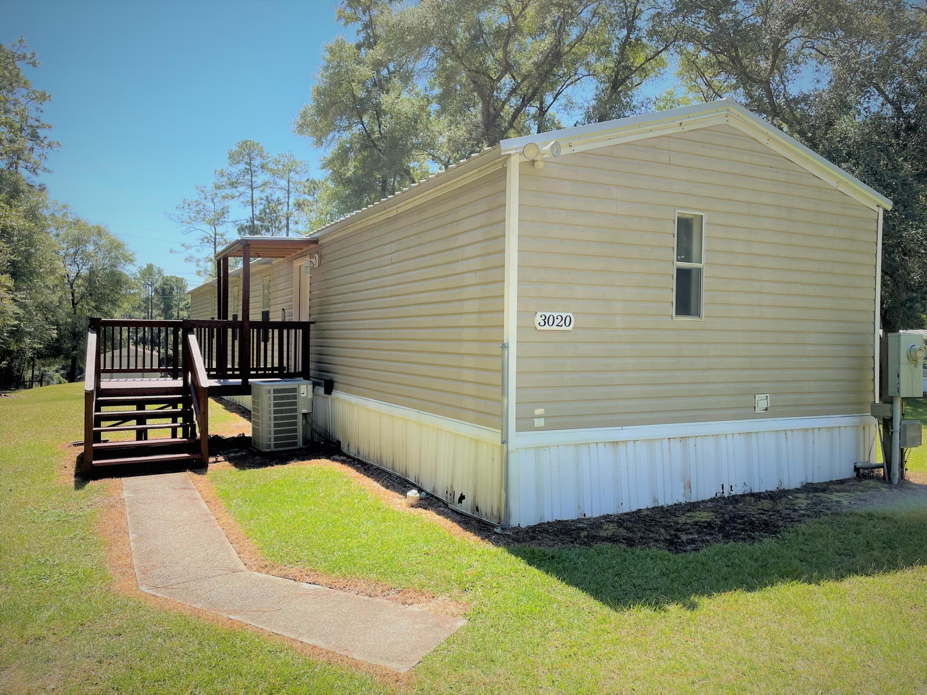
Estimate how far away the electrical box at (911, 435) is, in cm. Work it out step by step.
Endpoints: (911, 419), (911, 447)
Actual size ≈ 30.6 cm
Size in pixels = 447 - 419 = 28 px
Focal length ≈ 700 px
Depth = focal length · actual size / size in pixels = 700 · 30.6 / 28 = 765.0 cm
